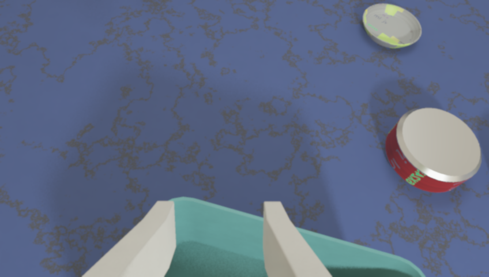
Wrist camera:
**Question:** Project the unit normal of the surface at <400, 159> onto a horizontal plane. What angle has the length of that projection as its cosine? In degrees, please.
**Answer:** 0

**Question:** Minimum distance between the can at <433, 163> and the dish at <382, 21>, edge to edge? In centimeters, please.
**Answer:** 11

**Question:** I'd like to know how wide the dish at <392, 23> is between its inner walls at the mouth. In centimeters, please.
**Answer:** 7

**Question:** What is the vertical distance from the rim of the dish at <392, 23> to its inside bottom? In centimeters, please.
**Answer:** 1

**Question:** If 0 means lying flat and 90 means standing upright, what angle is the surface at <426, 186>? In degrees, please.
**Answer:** 90

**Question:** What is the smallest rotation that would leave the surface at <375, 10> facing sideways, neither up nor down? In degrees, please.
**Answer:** 33

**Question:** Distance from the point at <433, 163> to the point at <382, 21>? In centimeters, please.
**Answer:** 23

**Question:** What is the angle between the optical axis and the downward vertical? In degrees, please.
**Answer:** 31

